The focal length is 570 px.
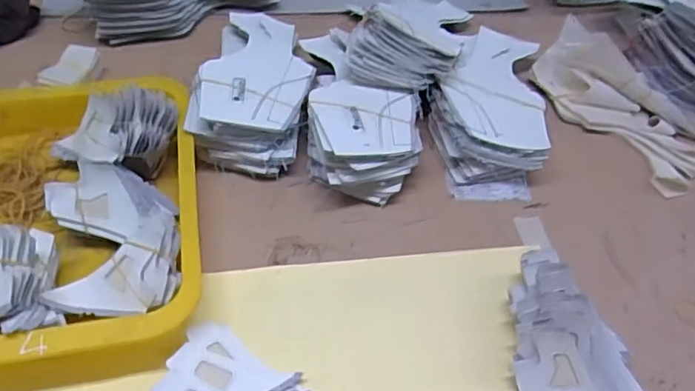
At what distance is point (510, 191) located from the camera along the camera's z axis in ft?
1.678

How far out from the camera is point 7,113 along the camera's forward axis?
0.493 metres

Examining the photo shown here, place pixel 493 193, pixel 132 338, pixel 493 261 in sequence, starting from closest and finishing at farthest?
pixel 132 338 → pixel 493 261 → pixel 493 193

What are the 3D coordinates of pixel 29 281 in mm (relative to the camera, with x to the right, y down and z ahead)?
(-203, 55, 367)

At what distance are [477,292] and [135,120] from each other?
0.976 feet

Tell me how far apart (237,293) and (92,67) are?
282 mm

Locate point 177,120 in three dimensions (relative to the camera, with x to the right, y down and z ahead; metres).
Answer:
(-0.141, -0.062, 0.477)

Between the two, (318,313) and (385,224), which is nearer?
(318,313)

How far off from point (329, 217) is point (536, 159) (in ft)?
0.607

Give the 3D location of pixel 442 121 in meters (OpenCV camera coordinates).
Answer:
(0.086, -0.066, 0.517)

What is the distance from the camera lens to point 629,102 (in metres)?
0.577

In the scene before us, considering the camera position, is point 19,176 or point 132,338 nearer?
point 132,338

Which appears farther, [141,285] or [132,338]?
[141,285]

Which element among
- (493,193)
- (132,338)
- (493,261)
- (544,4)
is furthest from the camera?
(544,4)

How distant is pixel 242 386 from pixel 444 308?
0.156 meters

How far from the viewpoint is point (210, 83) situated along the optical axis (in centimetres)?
49.5

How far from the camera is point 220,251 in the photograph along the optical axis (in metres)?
0.444

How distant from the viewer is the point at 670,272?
0.463 meters

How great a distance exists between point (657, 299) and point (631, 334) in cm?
4.2

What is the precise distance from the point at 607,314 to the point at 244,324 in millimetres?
276

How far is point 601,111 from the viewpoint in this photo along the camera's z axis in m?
0.571

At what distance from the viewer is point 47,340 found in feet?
1.166

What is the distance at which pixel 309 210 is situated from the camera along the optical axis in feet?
1.587
